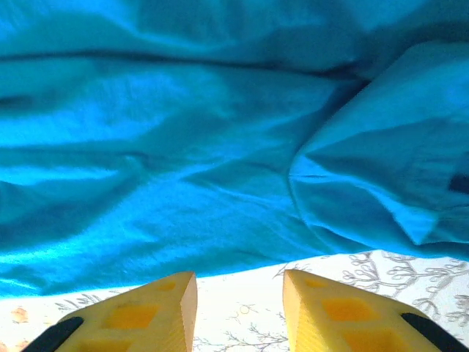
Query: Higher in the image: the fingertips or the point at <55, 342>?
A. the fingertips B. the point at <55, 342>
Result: A
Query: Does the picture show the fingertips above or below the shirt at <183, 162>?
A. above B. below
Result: B
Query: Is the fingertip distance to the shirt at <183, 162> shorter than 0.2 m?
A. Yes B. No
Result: A
